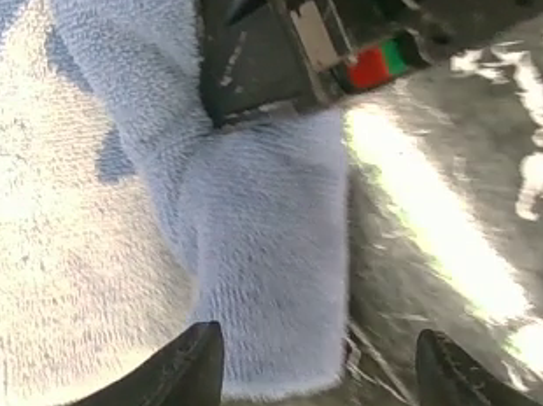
The spot at pixel (489, 305) is at a depth of 211 millimetres.
Of the spot at pixel (449, 333) and the spot at pixel (239, 130), the camera is farther from the spot at pixel (449, 333).
The spot at pixel (86, 196) is at a depth of 198 millimetres.
The spot at pixel (91, 359) and the spot at pixel (239, 130) sit about 81 millimetres from each other.
distance from the spot at pixel (86, 196) to the spot at pixel (449, 333) is roughly 118 millimetres
